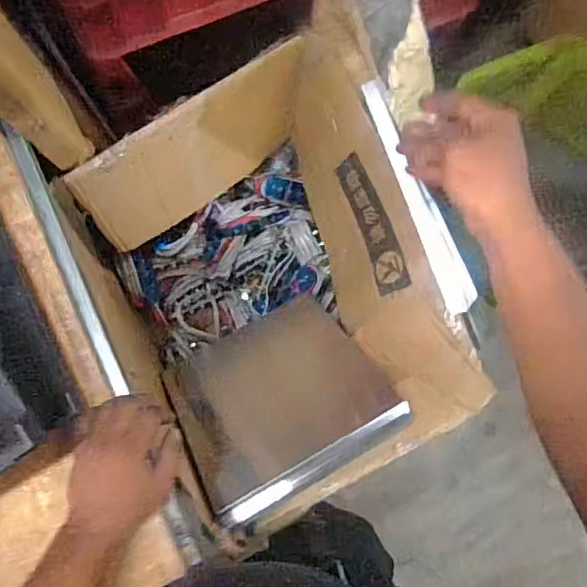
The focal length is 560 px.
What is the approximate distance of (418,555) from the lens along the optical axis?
4.248 ft

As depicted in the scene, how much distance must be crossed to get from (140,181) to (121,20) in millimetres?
214

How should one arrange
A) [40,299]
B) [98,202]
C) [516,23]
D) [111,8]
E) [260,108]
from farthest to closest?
[516,23], [260,108], [98,202], [111,8], [40,299]

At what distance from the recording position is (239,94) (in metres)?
0.86

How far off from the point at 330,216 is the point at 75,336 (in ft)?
1.74

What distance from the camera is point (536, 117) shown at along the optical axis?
1.47 metres

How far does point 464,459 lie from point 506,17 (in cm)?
113.2

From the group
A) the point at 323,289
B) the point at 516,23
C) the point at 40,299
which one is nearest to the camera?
the point at 40,299

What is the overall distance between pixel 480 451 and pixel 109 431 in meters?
1.21

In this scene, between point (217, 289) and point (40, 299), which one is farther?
point (217, 289)

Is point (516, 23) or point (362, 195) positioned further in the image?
point (516, 23)

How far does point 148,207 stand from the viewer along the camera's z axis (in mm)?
892

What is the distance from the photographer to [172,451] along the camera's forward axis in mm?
545

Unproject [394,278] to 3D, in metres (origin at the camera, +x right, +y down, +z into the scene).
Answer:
(0.158, -0.022, 0.890)

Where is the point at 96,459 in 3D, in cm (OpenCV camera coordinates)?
(-18.1, 15.2, 49.5)

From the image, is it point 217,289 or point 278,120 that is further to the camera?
point 217,289

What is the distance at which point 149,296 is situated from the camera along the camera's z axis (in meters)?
1.05

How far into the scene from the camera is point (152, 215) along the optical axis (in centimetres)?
91.2

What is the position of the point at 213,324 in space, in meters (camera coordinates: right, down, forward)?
(-0.156, 0.061, 1.080)

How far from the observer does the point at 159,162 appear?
2.761 ft

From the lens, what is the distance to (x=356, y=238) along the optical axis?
935 mm

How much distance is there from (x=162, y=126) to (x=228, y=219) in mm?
281

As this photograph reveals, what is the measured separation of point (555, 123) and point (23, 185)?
131.3cm
